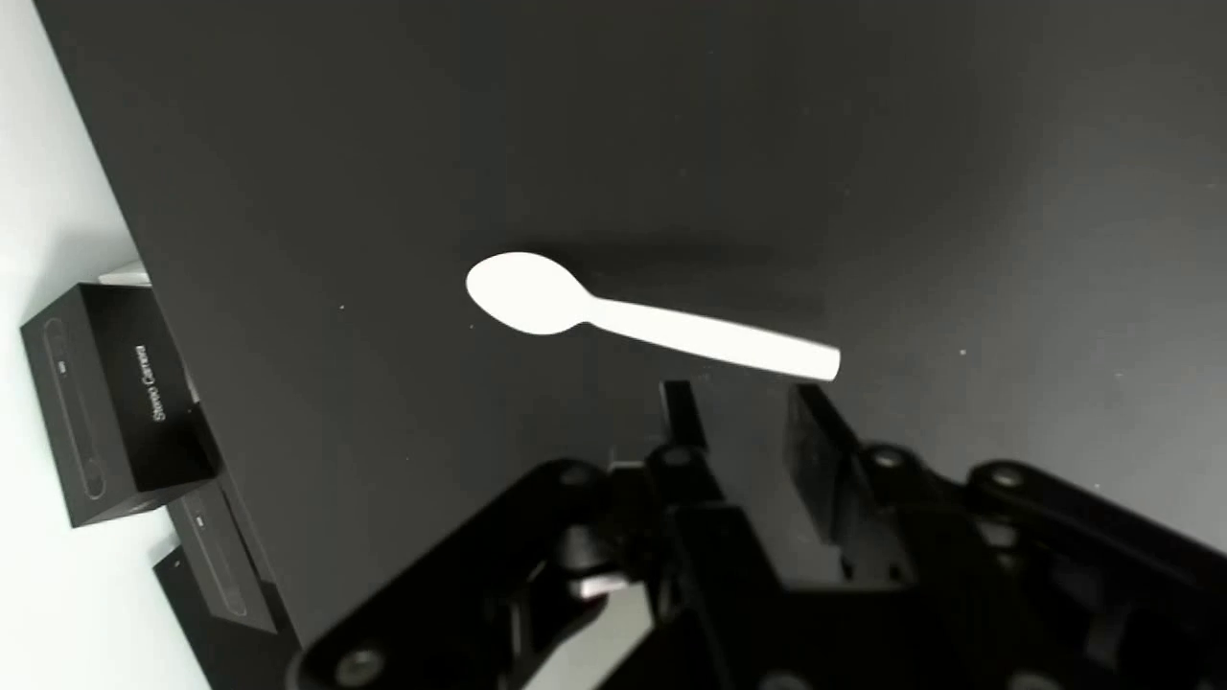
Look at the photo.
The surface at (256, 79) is 0 cm above the table.
